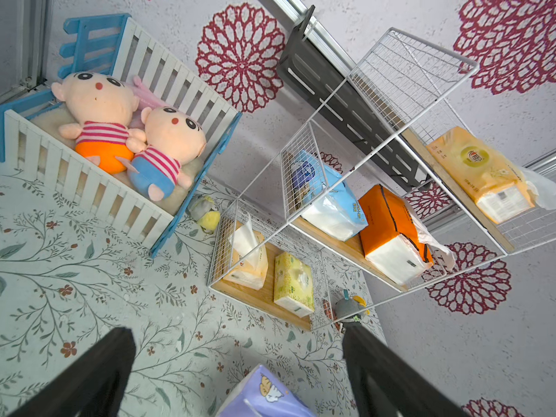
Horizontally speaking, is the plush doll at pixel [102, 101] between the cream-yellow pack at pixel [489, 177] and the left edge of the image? yes
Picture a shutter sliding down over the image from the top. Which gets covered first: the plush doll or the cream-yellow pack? the plush doll
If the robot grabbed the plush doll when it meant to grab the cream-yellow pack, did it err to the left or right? left
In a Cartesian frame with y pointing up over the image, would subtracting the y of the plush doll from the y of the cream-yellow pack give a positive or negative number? negative
